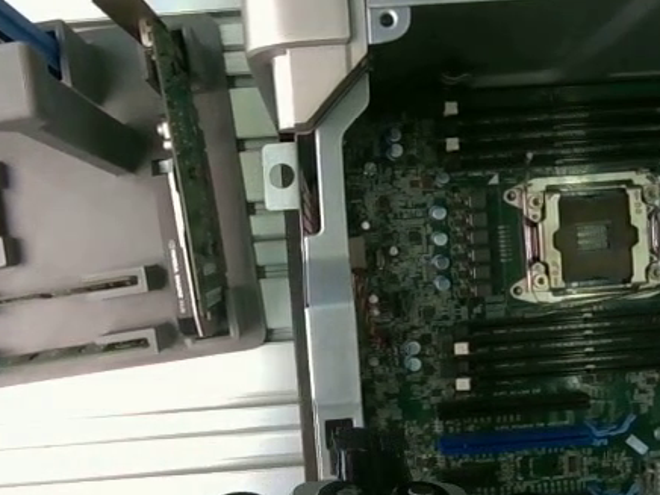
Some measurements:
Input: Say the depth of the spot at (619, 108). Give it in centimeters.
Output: Depth: 35.1 centimeters.
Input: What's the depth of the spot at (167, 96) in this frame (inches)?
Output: It's about 11.5 inches away.
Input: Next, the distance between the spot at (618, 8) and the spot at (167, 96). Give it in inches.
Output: Looks like 8.0 inches.
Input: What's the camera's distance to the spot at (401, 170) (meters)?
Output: I'd say 0.354 meters.
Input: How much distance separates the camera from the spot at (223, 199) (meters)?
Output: Around 0.366 meters.
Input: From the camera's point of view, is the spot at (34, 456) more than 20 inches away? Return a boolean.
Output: False
